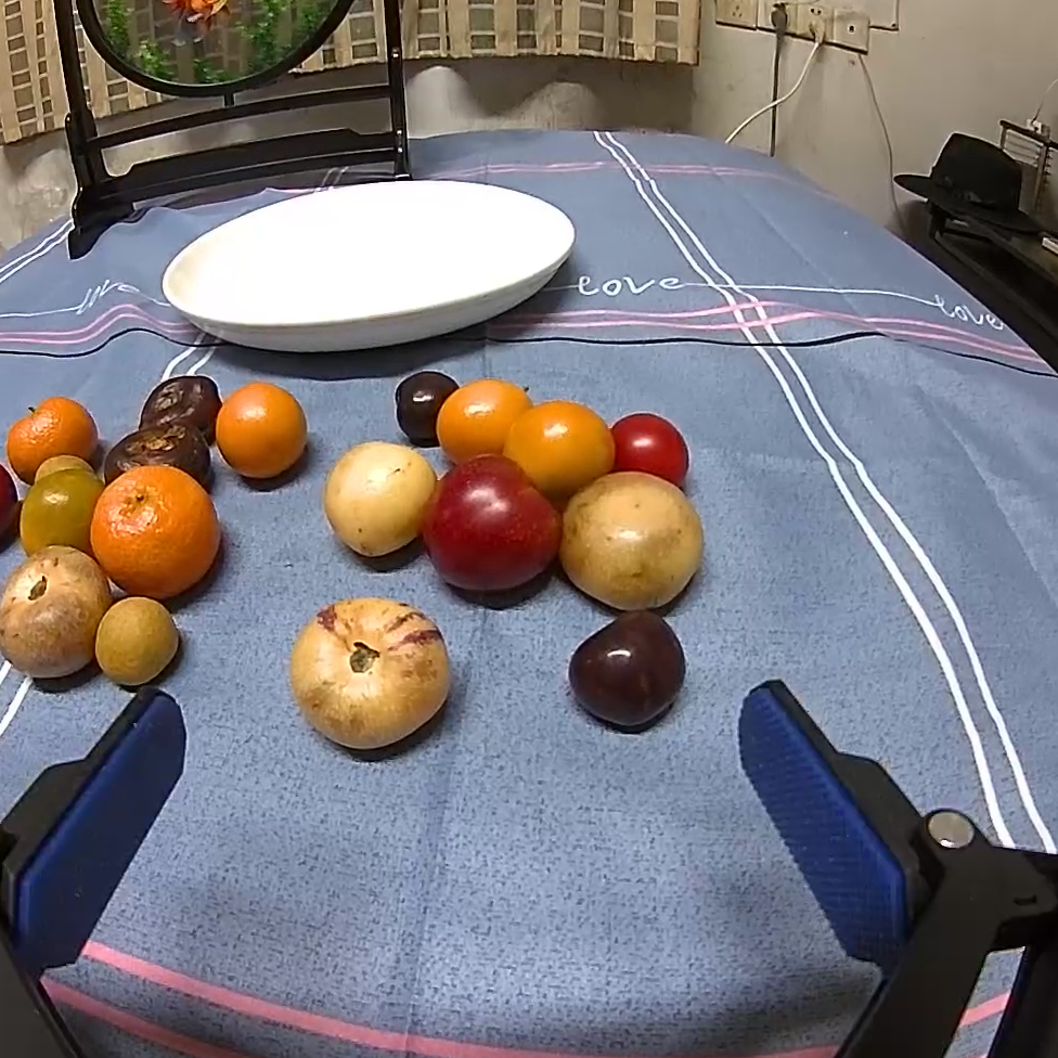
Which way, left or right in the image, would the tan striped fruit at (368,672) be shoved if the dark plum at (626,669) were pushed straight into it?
left

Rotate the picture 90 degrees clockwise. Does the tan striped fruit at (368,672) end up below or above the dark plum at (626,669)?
above

